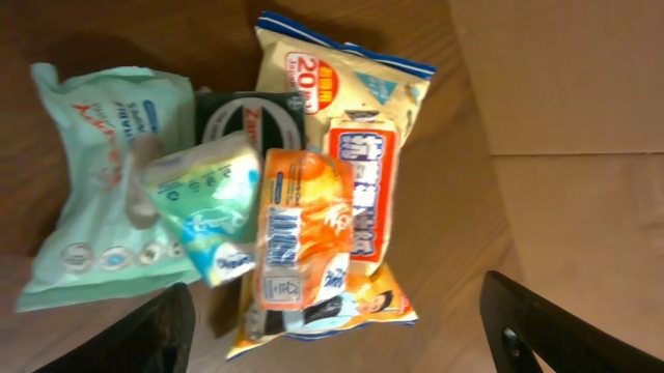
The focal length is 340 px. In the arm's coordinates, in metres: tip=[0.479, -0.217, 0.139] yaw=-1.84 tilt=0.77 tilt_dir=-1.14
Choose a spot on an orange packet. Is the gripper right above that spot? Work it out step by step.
Orange packet: at (301, 233)
Going straight down, the gripper lands at: (225, 260)
Offset right in the image: about 0.026 m
Offset up in the image: about 0.014 m
Image right, in the arm's axes = (cos(yaw), sin(yaw)) = (cos(-1.84), sin(-1.84)) = (-0.266, -0.964)
Image up, in the arm's axes = (-sin(yaw), cos(yaw)) = (0.964, -0.266)
Move = offset right * image right + offset up * image up = 0.026 * (-0.266, -0.964) + 0.014 * (0.964, -0.266) = (0.007, -0.029) m
New position = tip + move = (0.479, -0.217) + (0.007, -0.029) = (0.486, -0.246) m
Length of the move = sqrt(0.007^2 + (-0.029)^2) = 0.030 m
Lined up (within 0.02 m)? 0.030 >= 0.02, so no
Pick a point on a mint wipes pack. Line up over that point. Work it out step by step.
Mint wipes pack: at (100, 187)
Going straight down, the gripper lands at: (225, 260)
Offset right in the image: about -0.050 m
Offset up in the image: about 0.036 m
Image right, in the arm's axes = (cos(yaw), sin(yaw)) = (cos(-1.84), sin(-1.84)) = (-0.266, -0.964)
Image up, in the arm's axes = (-sin(yaw), cos(yaw)) = (0.964, -0.266)
Move = offset right * image right + offset up * image up = -0.050 * (-0.266, -0.964) + 0.036 * (0.964, -0.266) = (0.048, 0.039) m
New position = tip + move = (0.479, -0.217) + (0.048, 0.039) = (0.527, -0.178) m
Length of the move = sqrt(0.048^2 + 0.039^2) = 0.062 m
Already lined up (within 0.02 m)? 0.062 >= 0.02, so no
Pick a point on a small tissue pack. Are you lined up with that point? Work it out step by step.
Small tissue pack: at (202, 207)
Going straight down, the gripper lands at: (225, 260)
Offset right in the image: about -0.011 m
Offset up in the image: about 0.026 m
Image right, in the arm's axes = (cos(yaw), sin(yaw)) = (cos(-1.84), sin(-1.84)) = (-0.266, -0.964)
Image up, in the arm's axes = (-sin(yaw), cos(yaw)) = (0.964, -0.266)
Move = offset right * image right + offset up * image up = -0.011 * (-0.266, -0.964) + 0.026 * (0.964, -0.266) = (0.028, 0.004) m
New position = tip + move = (0.479, -0.217) + (0.028, 0.004) = (0.507, -0.213) m
Length of the move = sqrt(0.028^2 + 0.004^2) = 0.028 m
Lined up (within 0.02 m)? 0.028 >= 0.02, so no
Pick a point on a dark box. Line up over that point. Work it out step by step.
Dark box: at (249, 118)
Going straight down, the gripper lands at: (225, 260)
Offset right in the image: about 0.011 m
Offset up in the image: about 0.070 m
Image right, in the arm's axes = (cos(yaw), sin(yaw)) = (cos(-1.84), sin(-1.84)) = (-0.266, -0.964)
Image up, in the arm's axes = (-sin(yaw), cos(yaw)) = (0.964, -0.266)
Move = offset right * image right + offset up * image up = 0.011 * (-0.266, -0.964) + 0.070 * (0.964, -0.266) = (0.065, -0.029) m
New position = tip + move = (0.479, -0.217) + (0.065, -0.029) = (0.544, -0.246) m
Length of the move = sqrt(0.065^2 + (-0.029)^2) = 0.071 m
Already lined up (within 0.02 m)? 0.071 >= 0.02, so no
